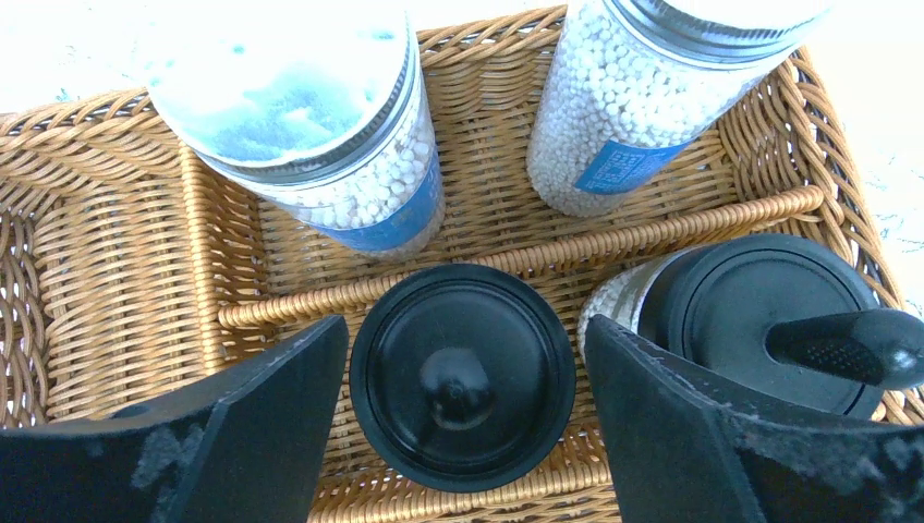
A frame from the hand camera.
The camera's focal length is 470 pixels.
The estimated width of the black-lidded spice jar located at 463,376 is 60 mm.
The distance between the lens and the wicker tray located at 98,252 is 242 mm.
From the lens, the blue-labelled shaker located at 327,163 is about 101 mm away.
